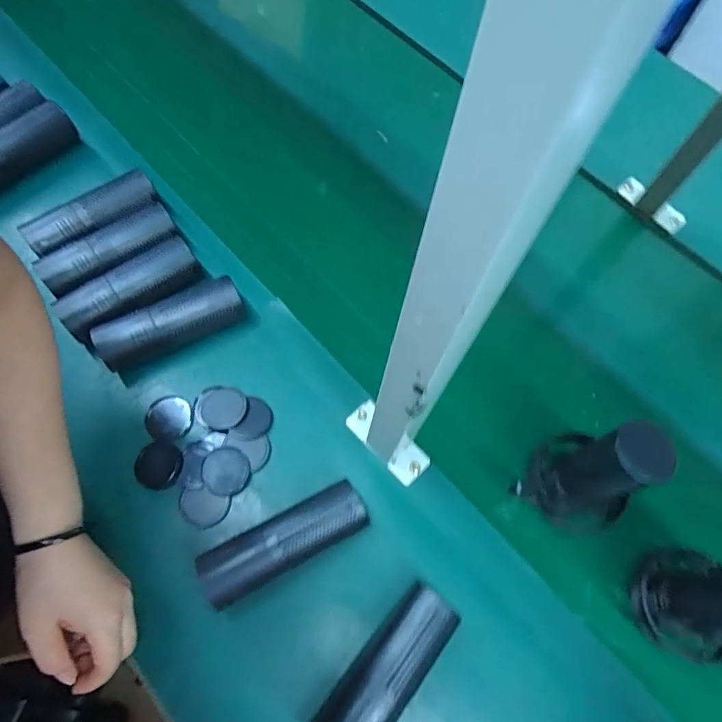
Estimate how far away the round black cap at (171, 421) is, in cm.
55.7
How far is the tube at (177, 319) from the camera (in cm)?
58.1
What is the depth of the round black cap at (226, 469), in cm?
52.7
